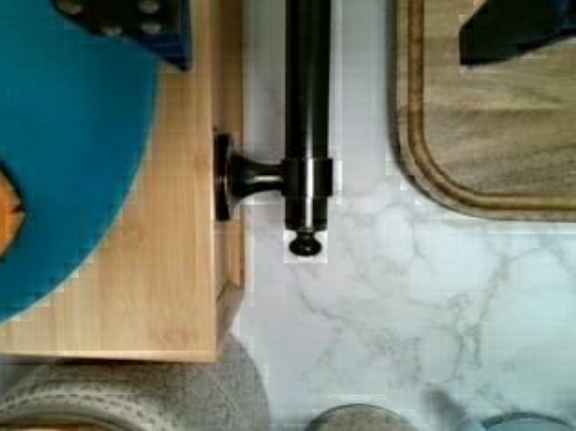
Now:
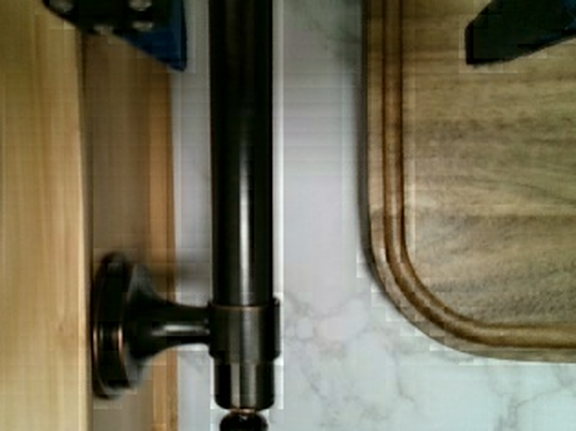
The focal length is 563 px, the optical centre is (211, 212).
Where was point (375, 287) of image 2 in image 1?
[399, 171]
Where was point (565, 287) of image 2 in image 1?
[544, 164]
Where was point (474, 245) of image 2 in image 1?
[475, 133]
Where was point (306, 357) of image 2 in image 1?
[343, 226]
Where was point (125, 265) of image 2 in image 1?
[223, 135]
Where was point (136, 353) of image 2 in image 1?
[236, 193]
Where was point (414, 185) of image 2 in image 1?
[431, 86]
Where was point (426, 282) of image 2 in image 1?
[438, 162]
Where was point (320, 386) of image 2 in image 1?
[354, 248]
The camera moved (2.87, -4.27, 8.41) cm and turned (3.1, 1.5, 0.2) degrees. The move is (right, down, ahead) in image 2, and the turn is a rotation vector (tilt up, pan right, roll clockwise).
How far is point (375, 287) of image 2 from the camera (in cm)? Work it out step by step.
Match in image 1: (399, 171)
Lens distortion: small
Without the rotation = (399, 171) rotated by (-3.1, -1.5, -0.2) degrees = (382, 201)
Shift in y = 201 - 287 = -86 px
Pixels from centre = 201 - 212 = -11 px
Depth = (focal length * move down - pixels from centre * move ahead) / shift = (563 * (-4.27) - (-11) * 8.41) / (-86) = (-2404.01 - (-92.51)) / (-86) = -2311.5 / (-86) = 26.9 cm
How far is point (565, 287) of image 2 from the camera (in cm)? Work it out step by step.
Match in image 1: (544, 164)
Lens distortion: small
Without the rotation = (544, 164) rotated by (-3.1, -1.5, -0.2) degrees = (523, 194)
Shift in y = 194 - 287 = -93 px
Pixels from centre = 194 - 212 = -18 px
Depth = (focal length * move down - pixels from centre * move ahead) / shift = (563 * (-4.27) - (-18) * 8.41) / (-93) = (-2404.01 - (-151.38)) / (-93) = -2252.63 / (-93) = 24.2 cm
